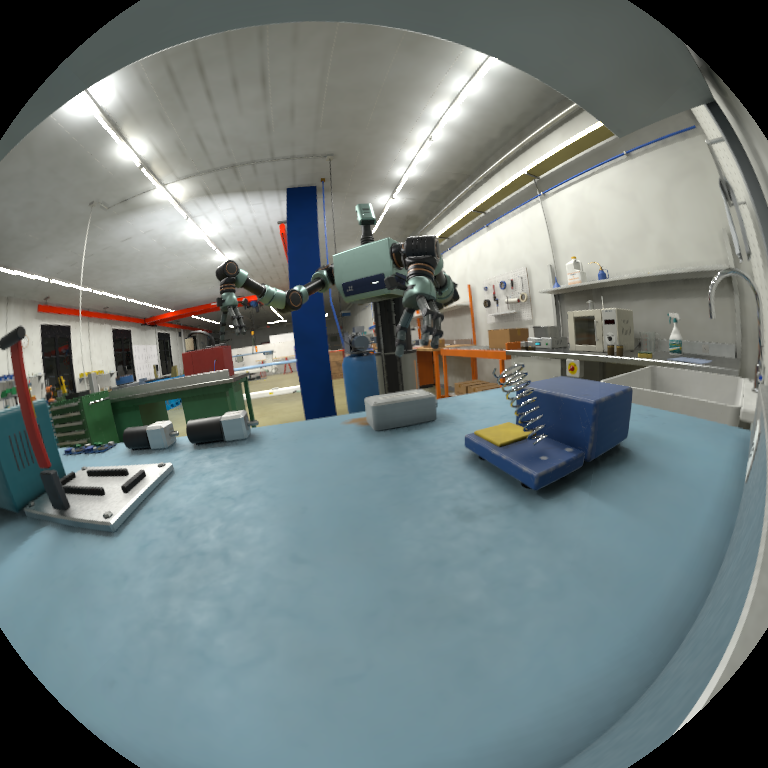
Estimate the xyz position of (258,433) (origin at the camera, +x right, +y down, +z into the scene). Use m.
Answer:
(-0.277, 0.109, 0.556)

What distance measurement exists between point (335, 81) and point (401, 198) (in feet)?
8.874

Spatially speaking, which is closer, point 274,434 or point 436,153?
point 274,434

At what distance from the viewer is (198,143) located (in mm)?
1589

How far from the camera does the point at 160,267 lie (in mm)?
4353

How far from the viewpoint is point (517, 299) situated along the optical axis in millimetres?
2842

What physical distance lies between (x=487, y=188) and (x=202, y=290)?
27.448ft

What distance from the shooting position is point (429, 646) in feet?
0.341

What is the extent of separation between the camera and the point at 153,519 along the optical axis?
218 millimetres

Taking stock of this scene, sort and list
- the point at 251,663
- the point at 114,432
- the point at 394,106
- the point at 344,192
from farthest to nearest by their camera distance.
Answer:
1. the point at 344,192
2. the point at 114,432
3. the point at 394,106
4. the point at 251,663

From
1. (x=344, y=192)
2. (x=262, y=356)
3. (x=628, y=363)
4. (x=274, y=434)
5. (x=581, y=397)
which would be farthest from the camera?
(x=262, y=356)

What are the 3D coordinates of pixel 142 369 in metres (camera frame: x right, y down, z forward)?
(-9.460, -0.568, 7.799)

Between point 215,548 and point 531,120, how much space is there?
12.589 feet

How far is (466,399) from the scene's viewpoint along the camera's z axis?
0.682 m

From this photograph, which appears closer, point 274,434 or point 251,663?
point 251,663

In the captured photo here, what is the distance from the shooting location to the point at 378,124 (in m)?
2.001

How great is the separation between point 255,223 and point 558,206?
461.8 cm

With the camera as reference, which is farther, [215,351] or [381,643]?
[215,351]

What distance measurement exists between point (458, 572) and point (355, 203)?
4936 millimetres

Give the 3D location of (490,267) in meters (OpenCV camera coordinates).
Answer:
(1.442, -1.578, 3.294)

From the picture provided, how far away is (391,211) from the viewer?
4.352 metres

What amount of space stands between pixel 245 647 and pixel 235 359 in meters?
14.658

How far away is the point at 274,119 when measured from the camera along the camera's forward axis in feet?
5.404
